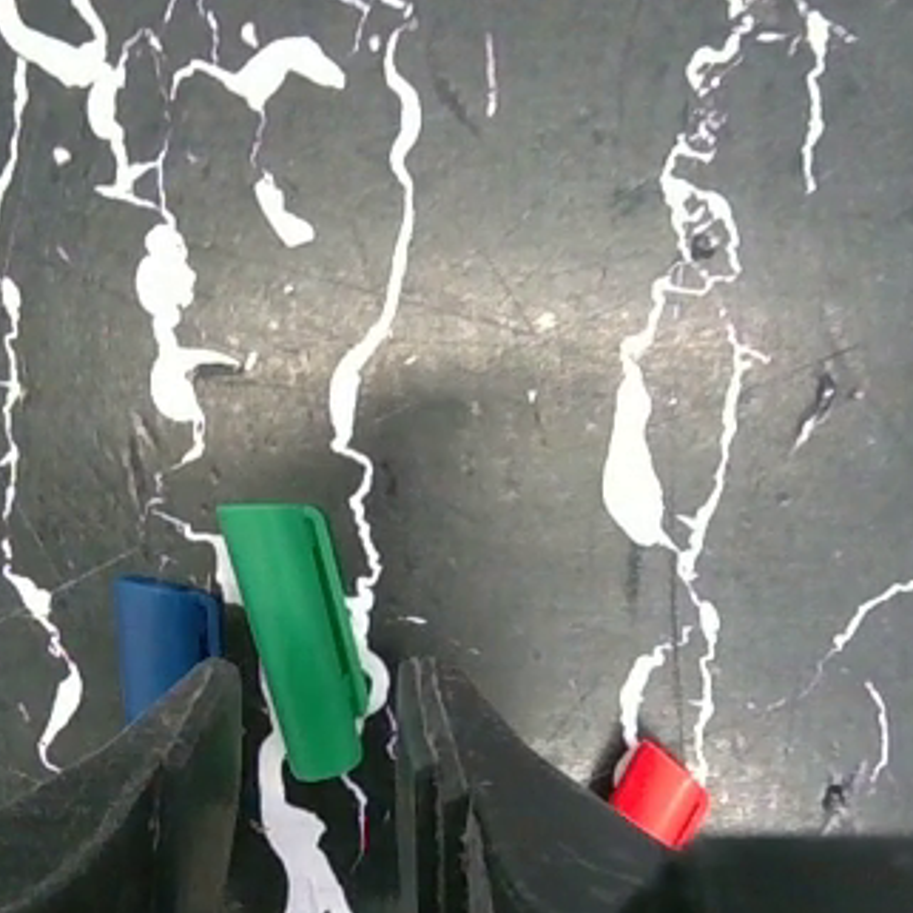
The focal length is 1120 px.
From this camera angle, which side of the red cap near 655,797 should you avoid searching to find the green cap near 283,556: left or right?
Right.
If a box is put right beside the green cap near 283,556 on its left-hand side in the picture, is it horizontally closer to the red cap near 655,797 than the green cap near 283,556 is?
No.
